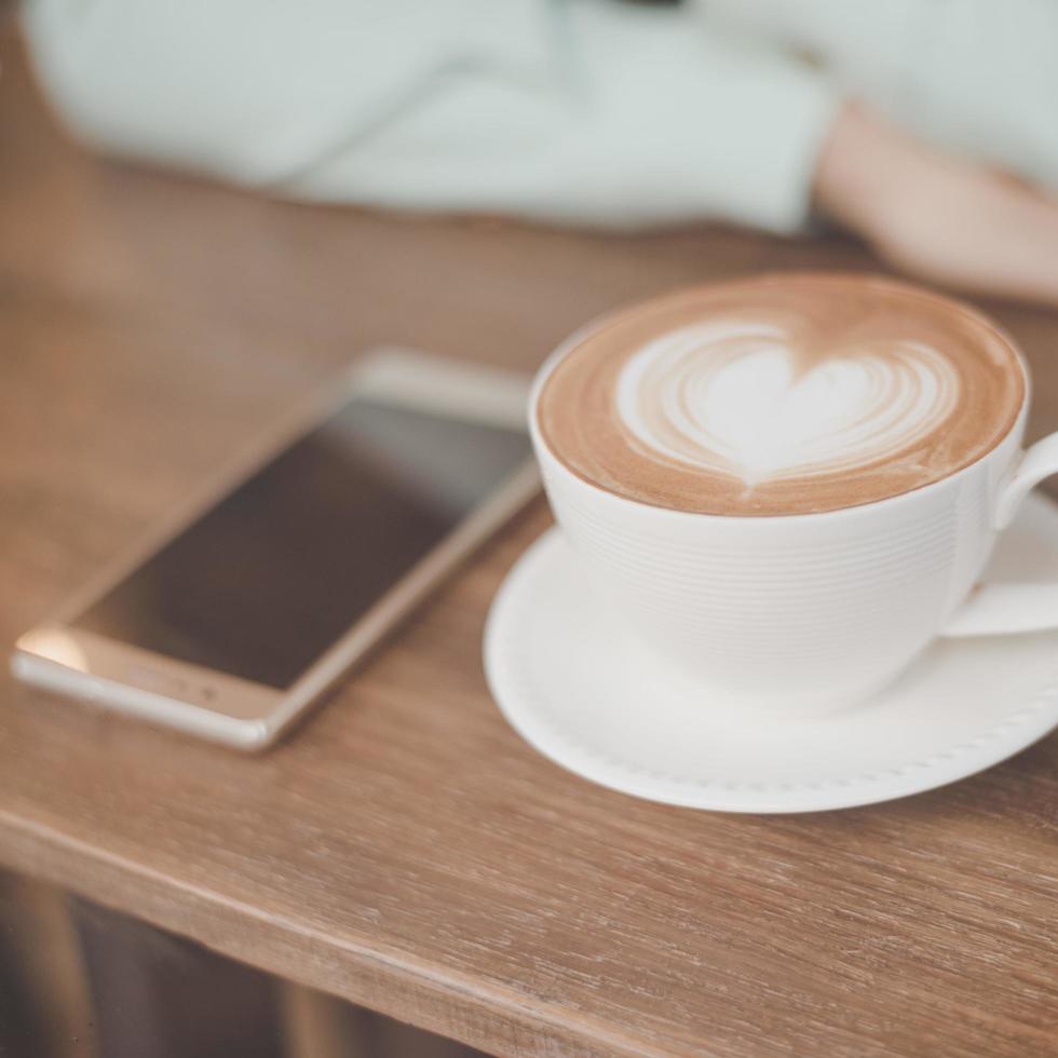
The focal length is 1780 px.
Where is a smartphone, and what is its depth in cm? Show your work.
Location: (298, 555)
Edges: (84, 699), (527, 389)
Apparent size = sqrt((527 - 84)^2 + (699 - 389)^2) = 541 px
Real size ≈ 13.1 cm
Depth = focal length * real size / apparent size = 1780 * 13.1 / 541 = 43.1 cm
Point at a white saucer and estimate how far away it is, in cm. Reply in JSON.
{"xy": [764, 753], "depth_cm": 35.8}
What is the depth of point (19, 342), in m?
0.555
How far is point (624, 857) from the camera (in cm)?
34.6
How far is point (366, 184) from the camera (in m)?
0.619
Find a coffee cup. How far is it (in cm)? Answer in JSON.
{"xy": [815, 483], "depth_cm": 33.7}
